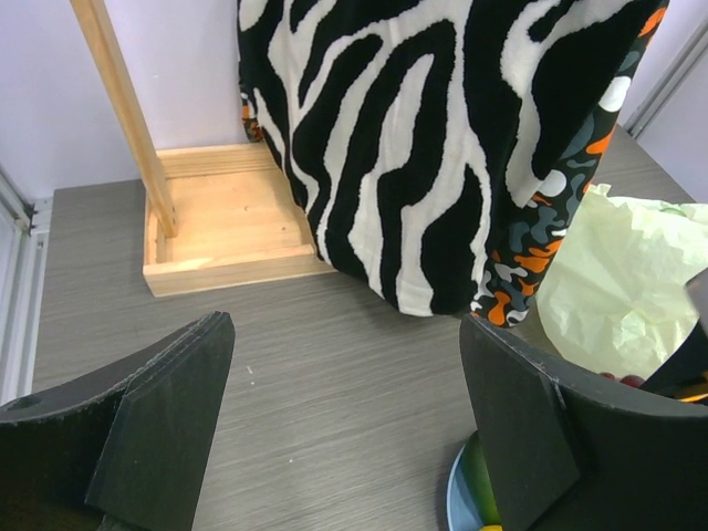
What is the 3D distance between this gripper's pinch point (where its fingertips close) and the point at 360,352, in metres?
0.422

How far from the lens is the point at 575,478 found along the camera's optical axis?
0.072 metres

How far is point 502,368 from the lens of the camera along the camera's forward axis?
0.351 feet

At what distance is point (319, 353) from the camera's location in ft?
1.819

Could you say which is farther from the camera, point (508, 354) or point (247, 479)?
point (247, 479)

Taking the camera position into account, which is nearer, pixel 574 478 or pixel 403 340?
pixel 574 478

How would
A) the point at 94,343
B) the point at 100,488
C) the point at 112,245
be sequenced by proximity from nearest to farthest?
the point at 100,488 → the point at 94,343 → the point at 112,245

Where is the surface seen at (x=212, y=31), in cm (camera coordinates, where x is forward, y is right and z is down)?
(56.3, -18.6, -30.9)

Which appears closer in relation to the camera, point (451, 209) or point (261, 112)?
point (451, 209)

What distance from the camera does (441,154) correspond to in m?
0.397

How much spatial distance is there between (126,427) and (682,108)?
1.095 metres

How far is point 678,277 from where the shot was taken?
0.415 meters

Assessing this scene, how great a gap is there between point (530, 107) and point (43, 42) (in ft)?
1.827

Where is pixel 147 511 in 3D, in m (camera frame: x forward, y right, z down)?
(0.087, -0.042, 0.050)

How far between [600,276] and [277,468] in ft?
1.359

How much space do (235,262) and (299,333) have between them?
0.406ft

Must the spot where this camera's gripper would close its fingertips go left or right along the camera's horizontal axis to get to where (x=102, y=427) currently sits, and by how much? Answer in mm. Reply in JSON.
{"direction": "left", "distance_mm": 38}

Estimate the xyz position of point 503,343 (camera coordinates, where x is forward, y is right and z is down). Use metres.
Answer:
(0.109, 0.037, 0.019)

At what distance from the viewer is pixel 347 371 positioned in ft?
1.787

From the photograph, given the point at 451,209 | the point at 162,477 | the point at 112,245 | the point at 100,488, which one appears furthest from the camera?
the point at 112,245

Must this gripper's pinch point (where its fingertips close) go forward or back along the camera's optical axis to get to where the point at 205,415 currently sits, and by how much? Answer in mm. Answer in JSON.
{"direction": "back", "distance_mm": 29}

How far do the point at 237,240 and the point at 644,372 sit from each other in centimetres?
53.7

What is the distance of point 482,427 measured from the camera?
0.123 meters

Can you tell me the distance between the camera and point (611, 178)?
0.830 metres

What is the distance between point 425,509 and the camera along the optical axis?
46.3 centimetres

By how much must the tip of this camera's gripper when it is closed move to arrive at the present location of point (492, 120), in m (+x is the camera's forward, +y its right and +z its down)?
(0.201, 0.115, -0.138)

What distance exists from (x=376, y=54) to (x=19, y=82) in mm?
457
